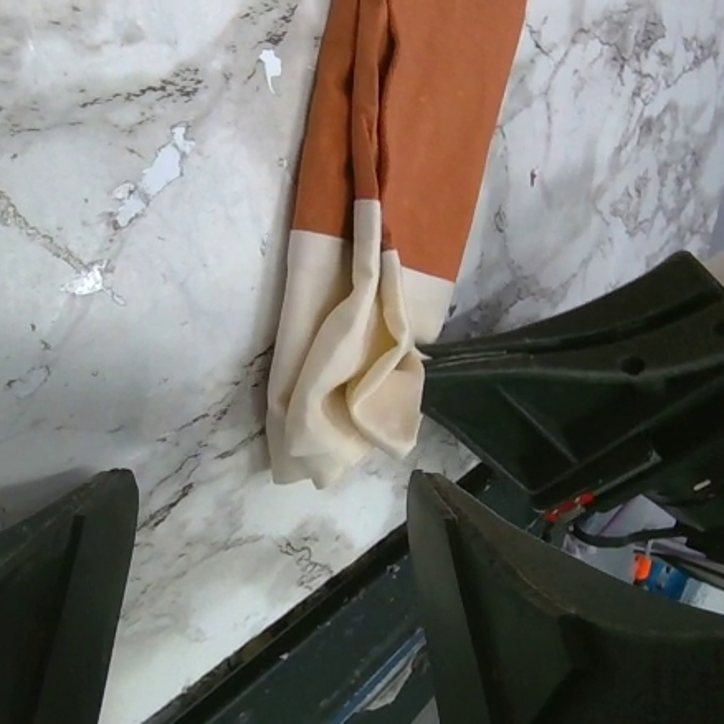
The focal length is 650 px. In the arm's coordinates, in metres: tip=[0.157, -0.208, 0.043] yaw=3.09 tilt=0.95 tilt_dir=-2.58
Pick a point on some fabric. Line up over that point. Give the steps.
Fabric: at (410, 86)
Where the gripper would land: (175, 444)
Error right in the image ≈ 0.081 m
Error up in the image ≈ 0.089 m
Image right, in the arm's axes = (cos(yaw), sin(yaw)) = (cos(3.09), sin(3.09)) = (-0.999, 0.052)
Image up, in the arm's axes = (-sin(yaw), cos(yaw)) = (-0.052, -0.999)
Move = error right · image right + error up · image up = 0.081 · (-0.999, 0.052) + 0.089 · (-0.052, -0.999) = (-0.086, -0.085) m
New position = tip + move = (0.157, -0.208) + (-0.086, -0.085) = (0.071, -0.293) m
Distance to move = √((-0.086)² + (-0.085)²) = 0.121 m
Lined up already (within 0.02 m)? 0.121 ≥ 0.02, so no
